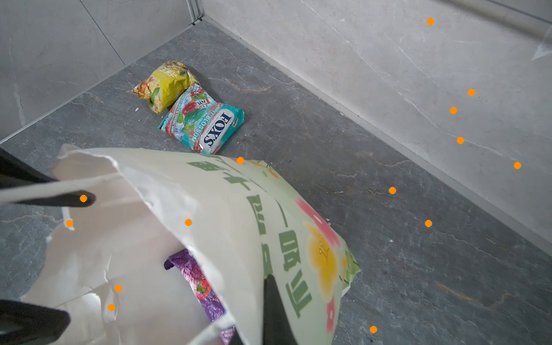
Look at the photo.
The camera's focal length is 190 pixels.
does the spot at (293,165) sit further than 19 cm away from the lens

yes

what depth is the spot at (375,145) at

40.2 cm

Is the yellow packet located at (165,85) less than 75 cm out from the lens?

yes

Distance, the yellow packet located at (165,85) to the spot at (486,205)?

66.1 cm

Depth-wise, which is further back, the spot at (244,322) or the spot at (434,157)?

the spot at (434,157)

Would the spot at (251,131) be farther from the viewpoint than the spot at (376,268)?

yes

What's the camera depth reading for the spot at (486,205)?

35.0 cm

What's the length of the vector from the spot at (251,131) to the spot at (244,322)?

38.9 cm

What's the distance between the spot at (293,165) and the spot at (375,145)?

17.6 cm

